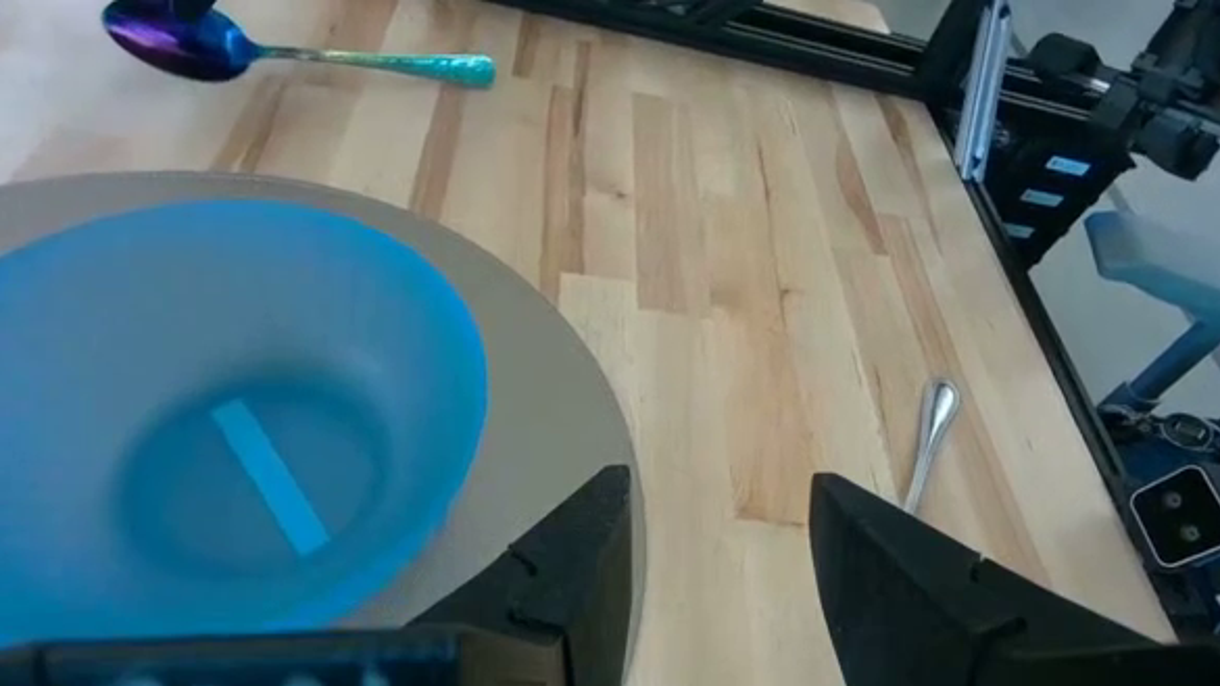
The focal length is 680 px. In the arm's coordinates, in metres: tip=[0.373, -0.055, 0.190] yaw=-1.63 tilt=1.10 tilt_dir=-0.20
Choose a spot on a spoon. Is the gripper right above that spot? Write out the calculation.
Spoon: pixel (201, 49)
Spot straight below the gripper: below the image
Error right in the image ≈ -0.233 m
Error up in the image ≈ 0.304 m
Image right, in the arm's axes = (cos(yaw), sin(yaw)) = (cos(-1.63), sin(-1.63)) = (-0.059, -0.998)
Image up, in the arm's axes = (-sin(yaw), cos(yaw)) = (0.998, -0.059)
Move = error right × image right + error up × image up = -0.233 × (-0.059, -0.998) + 0.304 × (0.998, -0.059) = (0.317, 0.215) m
Target = tip + move = (0.373, -0.055) + (0.317, 0.215) = (0.690, 0.160) m
Distance to move = √(0.317² + 0.215²) = 0.383 m
Lined up (within 0.02 m)? 0.383 ≥ 0.02, so no
